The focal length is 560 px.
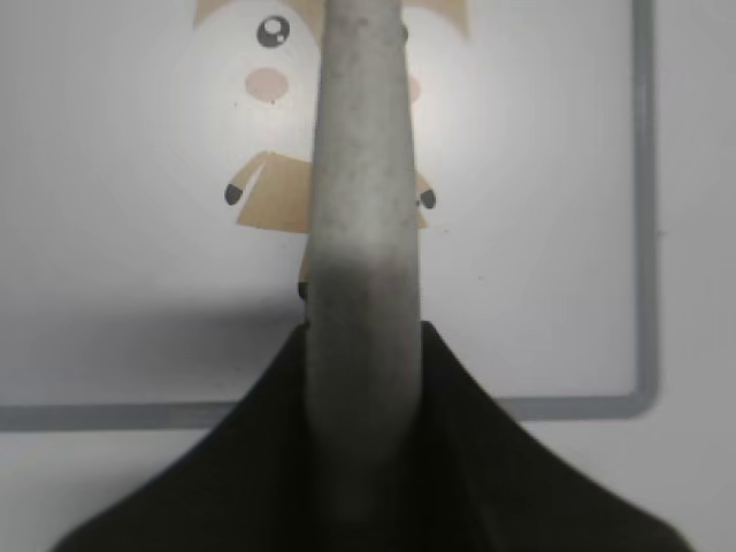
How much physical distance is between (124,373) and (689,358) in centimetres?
18.7

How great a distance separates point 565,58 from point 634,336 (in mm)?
95

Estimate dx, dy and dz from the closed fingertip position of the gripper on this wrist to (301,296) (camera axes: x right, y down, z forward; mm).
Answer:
(-21, -12, 60)

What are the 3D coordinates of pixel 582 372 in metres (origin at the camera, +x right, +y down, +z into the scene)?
(0.070, 0.039, 0.188)

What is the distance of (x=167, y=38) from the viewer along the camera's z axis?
0.18 metres

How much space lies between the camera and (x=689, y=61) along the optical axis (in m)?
0.19

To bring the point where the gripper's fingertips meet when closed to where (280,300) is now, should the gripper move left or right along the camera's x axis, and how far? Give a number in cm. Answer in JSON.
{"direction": "left", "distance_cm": 2.8}

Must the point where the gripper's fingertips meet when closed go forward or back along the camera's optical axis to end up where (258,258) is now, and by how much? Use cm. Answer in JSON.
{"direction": "forward", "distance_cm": 5.9}

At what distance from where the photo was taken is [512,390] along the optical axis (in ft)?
0.61

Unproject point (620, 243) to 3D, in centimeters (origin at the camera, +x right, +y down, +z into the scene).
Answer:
(8.3, -0.4, 18.8)

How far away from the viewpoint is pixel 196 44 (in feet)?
0.59

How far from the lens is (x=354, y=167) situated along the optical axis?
0.07m

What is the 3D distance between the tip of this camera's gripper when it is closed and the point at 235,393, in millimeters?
75

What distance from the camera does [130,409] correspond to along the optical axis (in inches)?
7.01

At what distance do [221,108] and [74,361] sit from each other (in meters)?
0.09

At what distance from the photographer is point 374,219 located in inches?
2.84

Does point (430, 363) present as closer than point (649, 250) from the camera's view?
Yes

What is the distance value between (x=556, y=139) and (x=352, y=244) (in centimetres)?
13.6

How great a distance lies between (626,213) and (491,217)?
45mm

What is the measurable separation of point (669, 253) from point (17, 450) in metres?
0.22

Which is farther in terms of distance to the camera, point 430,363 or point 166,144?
point 166,144

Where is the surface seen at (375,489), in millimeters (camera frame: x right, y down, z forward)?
(1, 32, 77)

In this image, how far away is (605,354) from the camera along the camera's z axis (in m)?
0.19

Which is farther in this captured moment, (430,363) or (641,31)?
(641,31)

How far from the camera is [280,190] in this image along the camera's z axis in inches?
7.13
